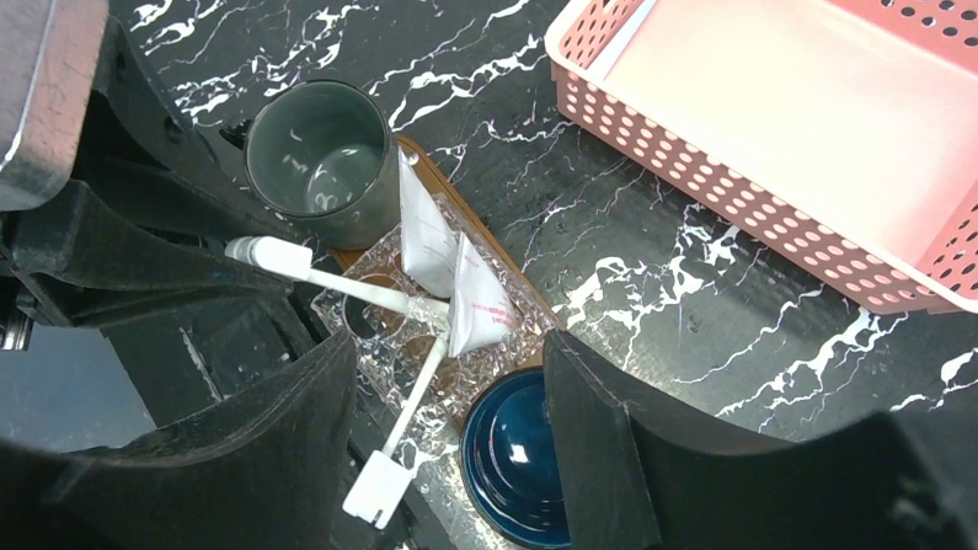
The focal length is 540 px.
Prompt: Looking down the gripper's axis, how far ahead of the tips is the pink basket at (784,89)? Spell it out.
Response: eleven inches

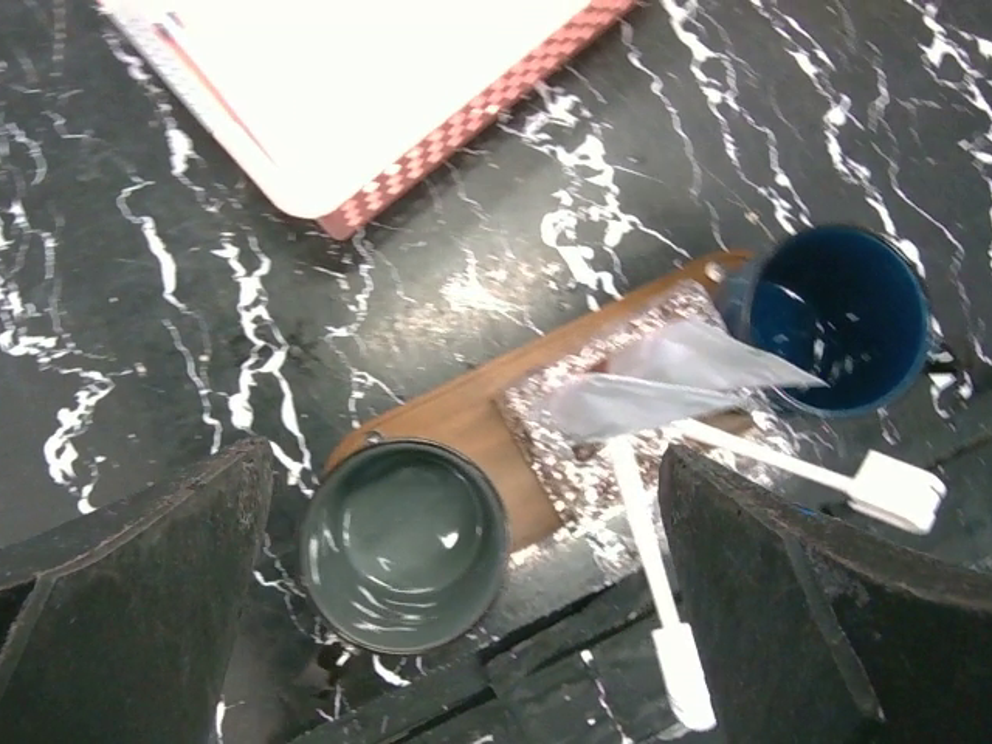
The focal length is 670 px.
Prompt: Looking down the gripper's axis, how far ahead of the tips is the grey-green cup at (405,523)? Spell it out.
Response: four inches

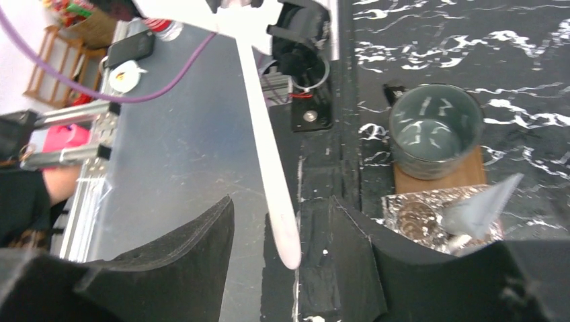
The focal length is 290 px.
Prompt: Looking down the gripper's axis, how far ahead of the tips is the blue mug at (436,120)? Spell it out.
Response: eight inches

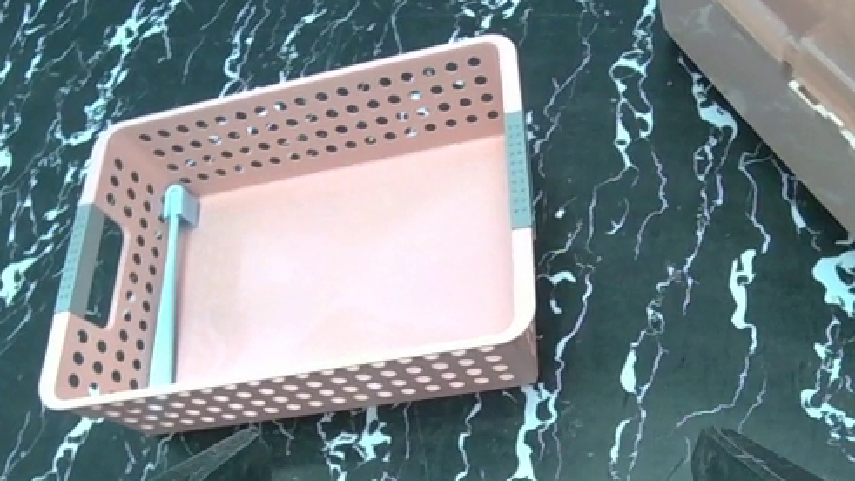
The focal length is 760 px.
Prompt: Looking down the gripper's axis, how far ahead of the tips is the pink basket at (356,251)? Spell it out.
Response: twelve inches

